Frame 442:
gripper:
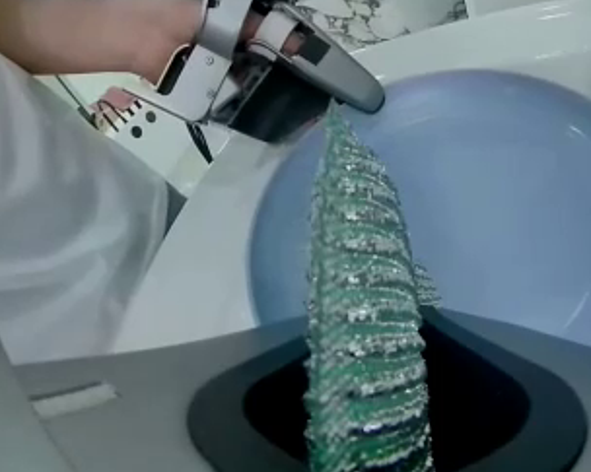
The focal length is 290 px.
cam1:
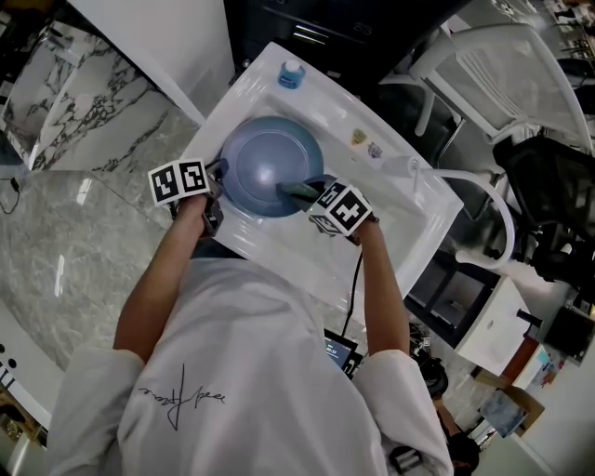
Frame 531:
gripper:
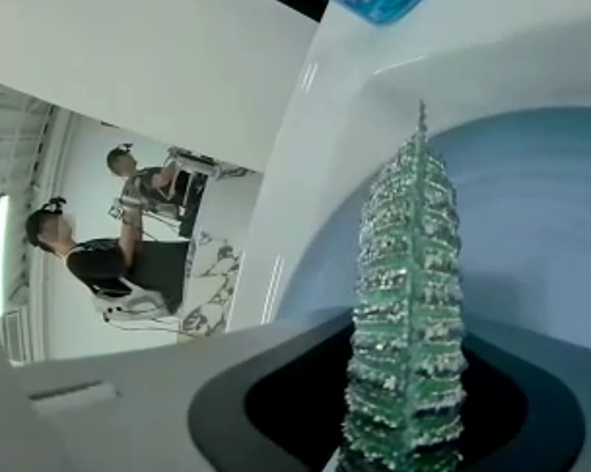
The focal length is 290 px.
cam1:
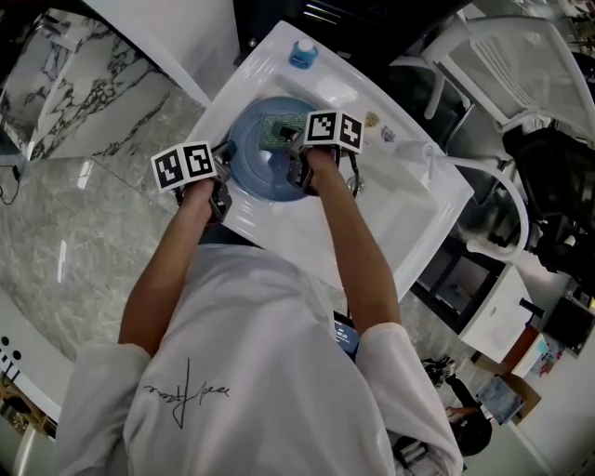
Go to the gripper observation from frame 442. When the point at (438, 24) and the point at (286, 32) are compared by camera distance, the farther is the point at (438, 24).
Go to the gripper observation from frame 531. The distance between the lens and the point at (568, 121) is 2.2 in.
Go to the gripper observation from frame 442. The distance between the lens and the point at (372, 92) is 7.7 in.
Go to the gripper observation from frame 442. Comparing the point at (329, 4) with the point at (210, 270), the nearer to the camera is the point at (210, 270).
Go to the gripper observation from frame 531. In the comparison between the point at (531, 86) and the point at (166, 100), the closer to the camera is the point at (531, 86).
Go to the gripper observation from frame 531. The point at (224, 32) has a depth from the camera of 13.5 in.
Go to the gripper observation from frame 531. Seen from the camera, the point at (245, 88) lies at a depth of 14.8 in.
